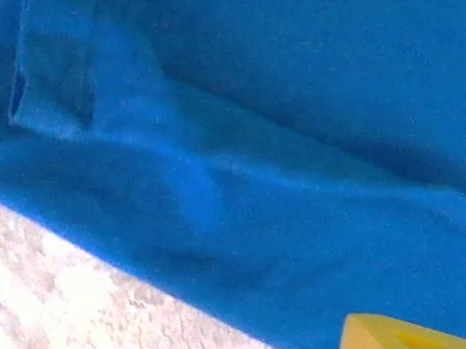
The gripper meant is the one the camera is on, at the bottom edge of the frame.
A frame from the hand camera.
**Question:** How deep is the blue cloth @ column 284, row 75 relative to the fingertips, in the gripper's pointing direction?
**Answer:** Roughly 125 mm ahead of the tips.

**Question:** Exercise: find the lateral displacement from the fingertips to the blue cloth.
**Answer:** Just about 43 mm right.

